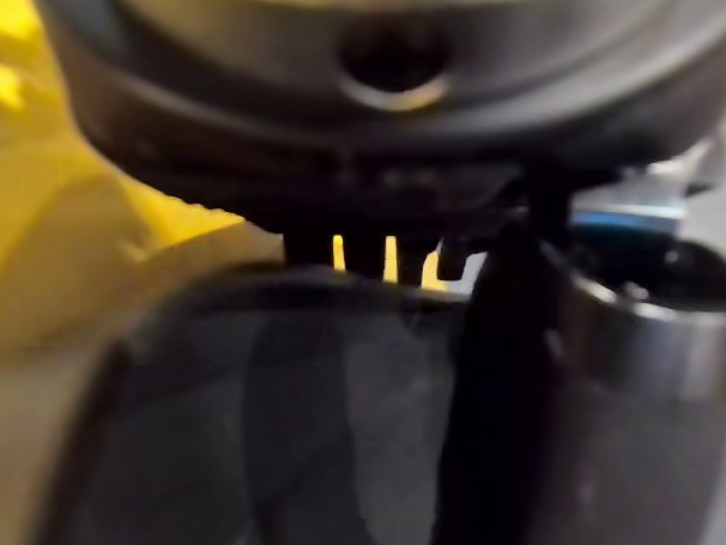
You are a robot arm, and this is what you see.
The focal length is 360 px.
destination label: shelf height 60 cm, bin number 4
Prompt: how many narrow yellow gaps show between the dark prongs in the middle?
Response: there are three narrow yellow gaps.

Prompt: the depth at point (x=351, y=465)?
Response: ~8.4cm

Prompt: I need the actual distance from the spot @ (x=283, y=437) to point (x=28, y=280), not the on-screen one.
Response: ~7.7cm

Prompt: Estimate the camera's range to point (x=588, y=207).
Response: ~4.5cm

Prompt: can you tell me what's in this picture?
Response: it's a blurry close-up of dark, shiny mechanical-looking parts, with a bright yellow area behind them on the left.

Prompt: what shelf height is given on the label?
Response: the shelf height is 60 cm.

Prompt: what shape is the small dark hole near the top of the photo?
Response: round

